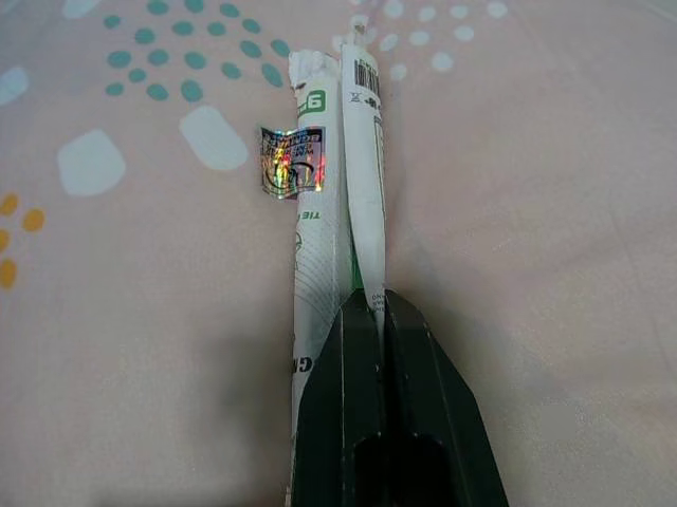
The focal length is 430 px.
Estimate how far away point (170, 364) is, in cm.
9.8
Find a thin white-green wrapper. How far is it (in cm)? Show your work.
Position in the image: (323, 280)
Edge pixels: (296, 264), (351, 263)
Apparent size = sqrt((351 - 296)**2 + (264 - 263)**2) = 55 px
True size ~ 1.4 cm
Distance = focal length * true size / apparent size = 430 * 1.4 / 55 = 10.9 cm
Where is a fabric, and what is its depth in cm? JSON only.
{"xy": [530, 110], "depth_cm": 12.0}
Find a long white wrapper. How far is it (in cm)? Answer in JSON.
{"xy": [363, 132], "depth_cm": 11.4}
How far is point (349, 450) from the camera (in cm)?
6.2
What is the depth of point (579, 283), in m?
0.100
